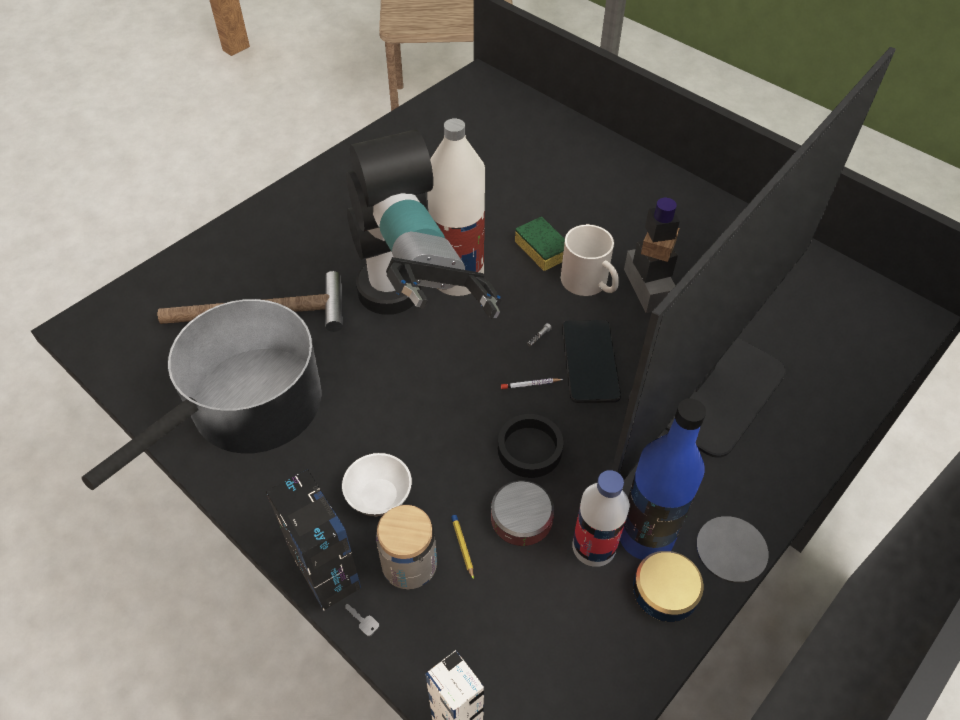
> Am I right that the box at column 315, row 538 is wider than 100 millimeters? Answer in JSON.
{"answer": false}
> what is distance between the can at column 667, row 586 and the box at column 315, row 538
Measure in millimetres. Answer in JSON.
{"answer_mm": 445}
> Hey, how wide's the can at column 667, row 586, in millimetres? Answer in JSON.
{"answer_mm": 82}
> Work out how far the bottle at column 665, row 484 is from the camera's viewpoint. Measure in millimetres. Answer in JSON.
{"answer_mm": 964}
